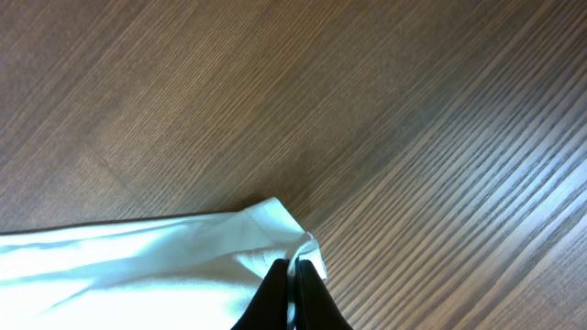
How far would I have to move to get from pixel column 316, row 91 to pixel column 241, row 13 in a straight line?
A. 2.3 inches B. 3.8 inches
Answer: B
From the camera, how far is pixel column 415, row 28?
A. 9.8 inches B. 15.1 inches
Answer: A
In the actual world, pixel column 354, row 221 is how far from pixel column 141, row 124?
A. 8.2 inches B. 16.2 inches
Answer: A
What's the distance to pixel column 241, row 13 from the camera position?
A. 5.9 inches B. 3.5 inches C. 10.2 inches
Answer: C
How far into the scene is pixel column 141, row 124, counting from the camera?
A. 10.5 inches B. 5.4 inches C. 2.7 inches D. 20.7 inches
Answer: A
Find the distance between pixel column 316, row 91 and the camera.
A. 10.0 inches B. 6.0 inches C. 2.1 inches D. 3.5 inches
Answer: A
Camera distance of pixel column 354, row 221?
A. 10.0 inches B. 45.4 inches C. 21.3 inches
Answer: A
